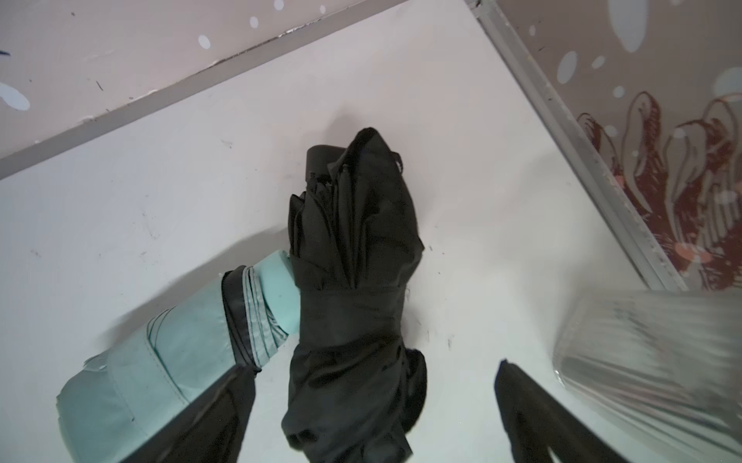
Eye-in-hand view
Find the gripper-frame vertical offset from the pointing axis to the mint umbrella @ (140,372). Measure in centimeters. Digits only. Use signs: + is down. 5.8
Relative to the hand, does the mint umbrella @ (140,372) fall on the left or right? left
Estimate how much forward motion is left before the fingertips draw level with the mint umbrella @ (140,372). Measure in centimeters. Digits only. 4.3
